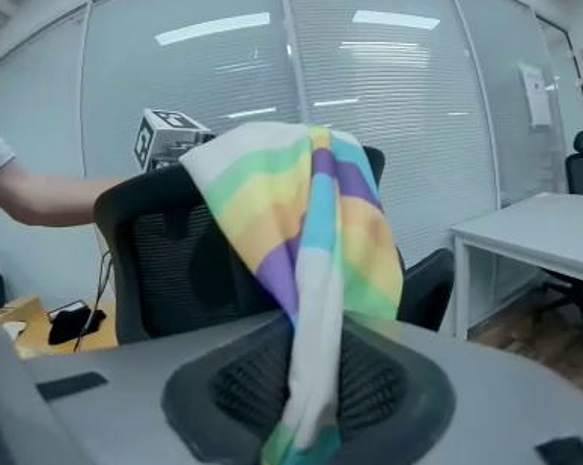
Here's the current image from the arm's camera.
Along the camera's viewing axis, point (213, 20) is 75 cm out.
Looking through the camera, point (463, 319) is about 113 cm away.
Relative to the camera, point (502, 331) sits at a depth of 103 cm.
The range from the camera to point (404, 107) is 89 cm.
